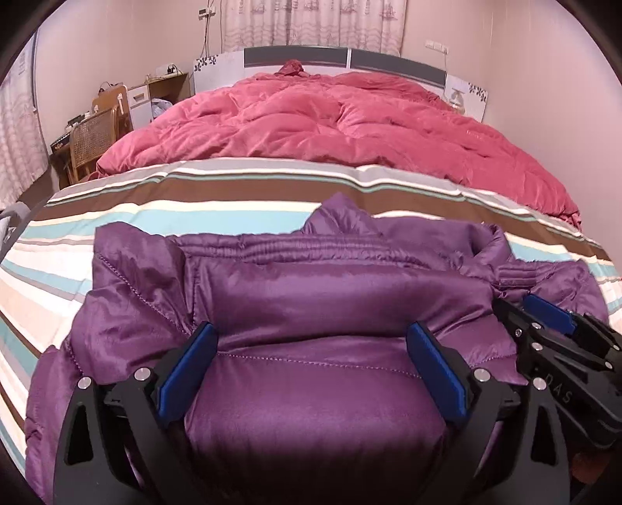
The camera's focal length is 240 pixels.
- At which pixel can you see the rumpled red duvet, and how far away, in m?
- 350,124, 0.517 meters
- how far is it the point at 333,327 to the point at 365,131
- 0.485 meters
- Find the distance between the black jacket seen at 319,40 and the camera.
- Not visible
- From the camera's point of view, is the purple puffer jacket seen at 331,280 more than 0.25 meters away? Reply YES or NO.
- NO
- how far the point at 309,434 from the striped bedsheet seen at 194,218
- 0.214 meters
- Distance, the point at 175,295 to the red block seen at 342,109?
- Red block not found
